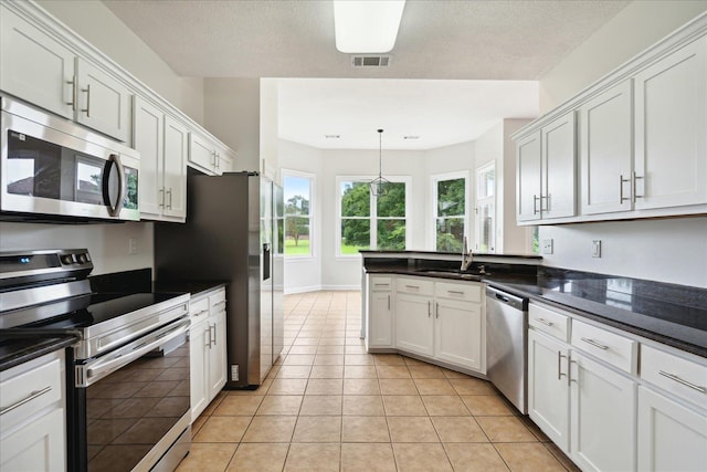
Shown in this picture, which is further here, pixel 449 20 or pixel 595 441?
pixel 449 20

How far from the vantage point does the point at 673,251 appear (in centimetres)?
192

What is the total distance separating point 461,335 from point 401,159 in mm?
5566

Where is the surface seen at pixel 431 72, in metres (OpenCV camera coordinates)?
(0.66, -1.39, 3.09)

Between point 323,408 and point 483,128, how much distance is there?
559 centimetres

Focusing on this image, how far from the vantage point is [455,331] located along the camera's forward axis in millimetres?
3195

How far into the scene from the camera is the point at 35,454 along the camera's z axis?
1.12m

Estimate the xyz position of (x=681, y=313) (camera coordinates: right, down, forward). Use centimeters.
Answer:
(146, 34, 161)

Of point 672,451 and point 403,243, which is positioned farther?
point 403,243

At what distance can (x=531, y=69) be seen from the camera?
300cm

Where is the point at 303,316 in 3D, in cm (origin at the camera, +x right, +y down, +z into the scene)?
(-76, 121, 546)

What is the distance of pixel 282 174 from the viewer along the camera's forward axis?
7234 millimetres

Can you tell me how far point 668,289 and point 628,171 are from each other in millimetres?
653

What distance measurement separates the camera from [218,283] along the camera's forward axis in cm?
275

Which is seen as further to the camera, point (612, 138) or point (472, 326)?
point (472, 326)

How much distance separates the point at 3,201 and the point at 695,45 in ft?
8.87

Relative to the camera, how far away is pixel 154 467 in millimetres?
1702

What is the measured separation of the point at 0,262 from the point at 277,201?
7.19ft

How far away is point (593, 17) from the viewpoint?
2305mm

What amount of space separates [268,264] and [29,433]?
85.0 inches

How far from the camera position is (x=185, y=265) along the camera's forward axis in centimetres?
289

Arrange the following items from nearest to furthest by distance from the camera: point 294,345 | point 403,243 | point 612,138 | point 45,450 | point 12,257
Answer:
point 45,450, point 12,257, point 612,138, point 294,345, point 403,243

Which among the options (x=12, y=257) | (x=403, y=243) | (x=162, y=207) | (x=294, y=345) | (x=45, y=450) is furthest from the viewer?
(x=403, y=243)
